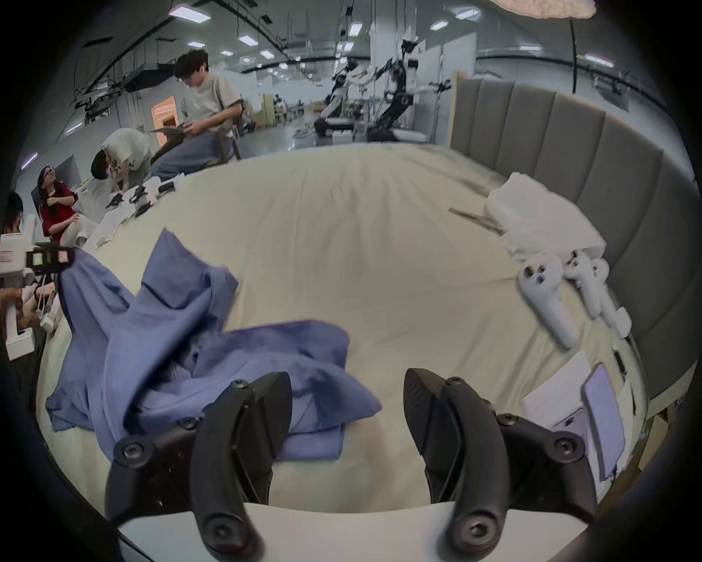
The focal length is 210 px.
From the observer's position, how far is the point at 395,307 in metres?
0.213

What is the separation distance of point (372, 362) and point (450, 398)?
0.110 meters

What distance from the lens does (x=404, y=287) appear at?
23.1 cm

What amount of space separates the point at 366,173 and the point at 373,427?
19.81 inches

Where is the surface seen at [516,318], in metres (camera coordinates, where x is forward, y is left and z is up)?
(0.195, -0.198, -0.044)

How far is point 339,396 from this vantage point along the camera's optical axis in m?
0.131

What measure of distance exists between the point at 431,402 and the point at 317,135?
4.237 metres

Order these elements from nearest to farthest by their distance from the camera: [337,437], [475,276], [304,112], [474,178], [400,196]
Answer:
[337,437], [475,276], [400,196], [474,178], [304,112]

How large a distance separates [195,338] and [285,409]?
0.153 m

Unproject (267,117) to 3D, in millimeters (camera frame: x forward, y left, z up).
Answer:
(4703, 2564, 4981)

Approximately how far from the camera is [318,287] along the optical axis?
232mm

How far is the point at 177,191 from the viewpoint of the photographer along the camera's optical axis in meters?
0.543

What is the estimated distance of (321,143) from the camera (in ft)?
9.279

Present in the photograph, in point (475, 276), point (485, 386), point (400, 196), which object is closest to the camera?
point (485, 386)

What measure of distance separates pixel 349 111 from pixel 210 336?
4.337 m

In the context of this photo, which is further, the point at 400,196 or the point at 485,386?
the point at 400,196

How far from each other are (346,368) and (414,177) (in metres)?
0.461

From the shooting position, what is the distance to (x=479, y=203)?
0.375m

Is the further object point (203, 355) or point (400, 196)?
point (400, 196)

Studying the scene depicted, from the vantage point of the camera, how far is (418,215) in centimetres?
33.2

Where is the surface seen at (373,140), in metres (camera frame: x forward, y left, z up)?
(1.983, -0.253, 1.588)

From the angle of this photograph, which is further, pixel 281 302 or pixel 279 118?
pixel 279 118

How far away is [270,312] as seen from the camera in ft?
0.688
